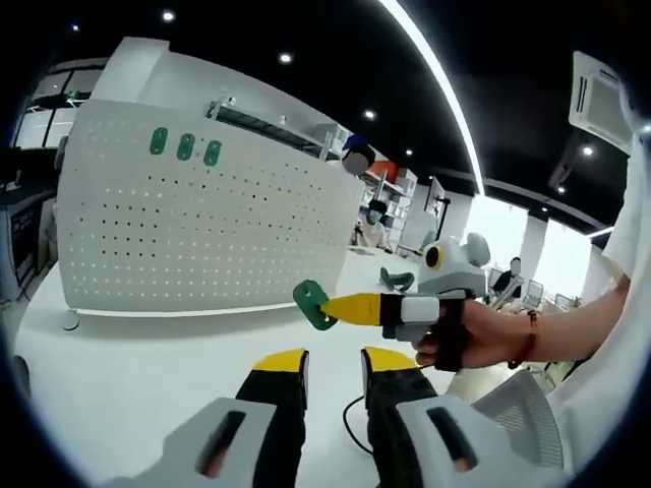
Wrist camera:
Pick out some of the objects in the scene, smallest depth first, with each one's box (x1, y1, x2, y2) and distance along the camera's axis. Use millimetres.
- dark green plastic part: [293, 280, 338, 330], 171 mm
- dark green plastic part: [177, 133, 195, 161], 262 mm
- dark green plastic part: [203, 140, 222, 167], 298 mm
- dark green plastic part: [379, 267, 415, 292], 962 mm
- metal shelf: [217, 106, 340, 161], 1929 mm

